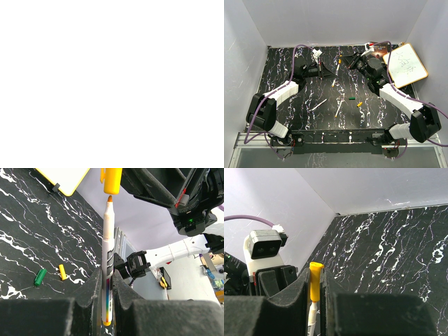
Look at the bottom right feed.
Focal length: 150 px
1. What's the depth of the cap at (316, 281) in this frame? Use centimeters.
It's 14.7 cm away.
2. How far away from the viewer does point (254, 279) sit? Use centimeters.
Point (254, 279) sits about 21.1 cm away.
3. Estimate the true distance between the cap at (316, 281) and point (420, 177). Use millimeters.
About 496 mm, straight-line.
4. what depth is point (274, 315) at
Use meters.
About 0.040 m from the camera.
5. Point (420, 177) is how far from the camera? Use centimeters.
Estimated at 47.3 cm.
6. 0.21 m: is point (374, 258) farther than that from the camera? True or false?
True
